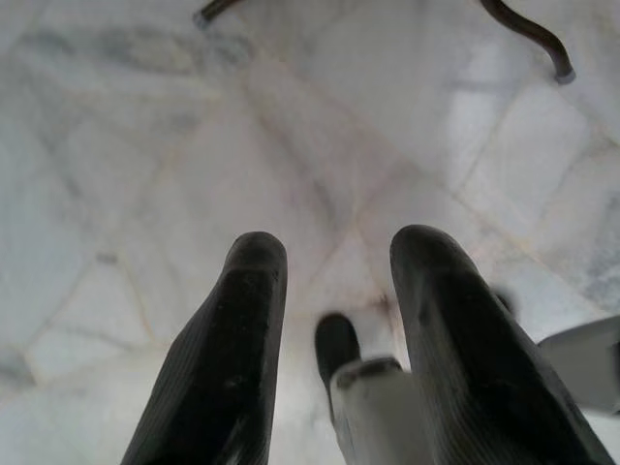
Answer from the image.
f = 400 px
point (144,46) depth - 65.6 cm.
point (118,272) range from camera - 63.3 cm.
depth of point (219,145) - 64.9 cm.
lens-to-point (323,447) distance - 63.4 cm.
